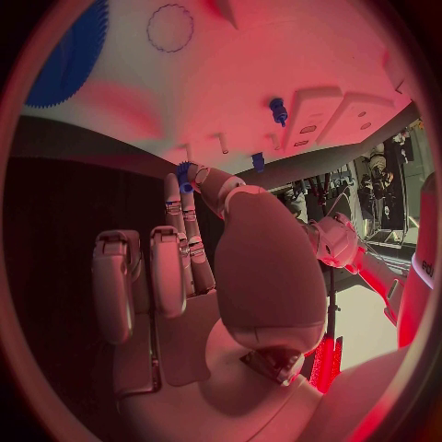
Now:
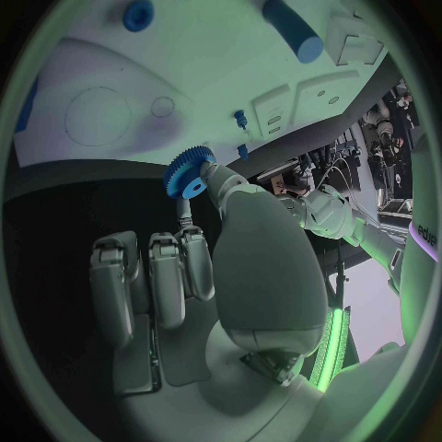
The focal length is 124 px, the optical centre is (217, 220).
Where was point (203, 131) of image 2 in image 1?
[222, 112]
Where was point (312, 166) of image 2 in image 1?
[306, 192]
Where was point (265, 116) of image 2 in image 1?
[303, 120]
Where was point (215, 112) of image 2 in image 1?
[249, 86]
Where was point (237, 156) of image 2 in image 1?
[249, 165]
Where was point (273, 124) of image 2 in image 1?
[303, 135]
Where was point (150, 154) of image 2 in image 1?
[135, 129]
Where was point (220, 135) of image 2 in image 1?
[241, 130]
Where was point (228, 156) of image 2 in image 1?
[241, 163]
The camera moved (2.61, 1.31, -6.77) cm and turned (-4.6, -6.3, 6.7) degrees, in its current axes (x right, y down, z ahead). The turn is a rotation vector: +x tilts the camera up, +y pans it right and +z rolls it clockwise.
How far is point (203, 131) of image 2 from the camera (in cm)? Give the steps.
In image 1: (222, 112)
Lens distortion: too large to triangulate
Estimated depth ≈ 16.1 cm
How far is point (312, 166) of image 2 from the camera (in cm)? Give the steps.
In image 1: (306, 192)
Lens distortion: too large to triangulate
Estimated depth ≈ 104.3 cm
